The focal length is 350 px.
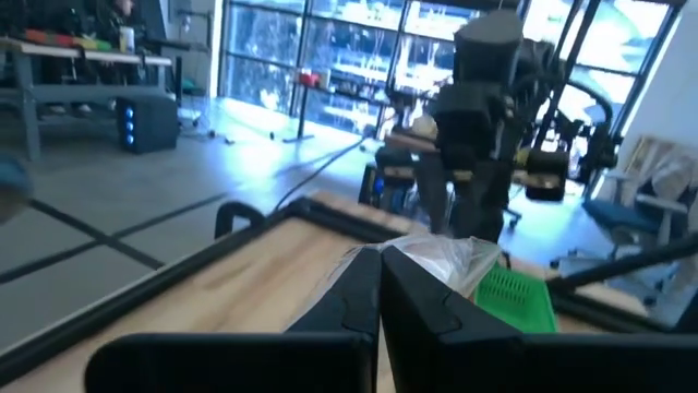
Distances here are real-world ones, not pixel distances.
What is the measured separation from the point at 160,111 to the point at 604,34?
454.4cm

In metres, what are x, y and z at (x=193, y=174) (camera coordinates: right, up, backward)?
(-1.428, 0.233, -3.190)

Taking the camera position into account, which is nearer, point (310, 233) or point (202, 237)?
point (310, 233)

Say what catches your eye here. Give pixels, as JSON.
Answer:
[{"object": "clear wrapper", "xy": [438, 259]}]

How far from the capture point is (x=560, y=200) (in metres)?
0.34

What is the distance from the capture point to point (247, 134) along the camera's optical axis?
4.60m

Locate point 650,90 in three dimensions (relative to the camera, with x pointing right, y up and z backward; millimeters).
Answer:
(2974, 1089, -3468)

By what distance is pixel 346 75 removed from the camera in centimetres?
473.7

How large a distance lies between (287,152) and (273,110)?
1164mm

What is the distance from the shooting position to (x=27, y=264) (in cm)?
173.1

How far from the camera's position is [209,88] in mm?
5203

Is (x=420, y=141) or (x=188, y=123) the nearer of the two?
(x=420, y=141)

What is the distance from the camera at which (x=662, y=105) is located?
11.271ft

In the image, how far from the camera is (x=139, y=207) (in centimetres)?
244.8

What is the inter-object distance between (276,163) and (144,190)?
4.739 ft

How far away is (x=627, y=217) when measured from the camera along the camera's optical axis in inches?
96.38

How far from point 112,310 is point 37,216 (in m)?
2.35
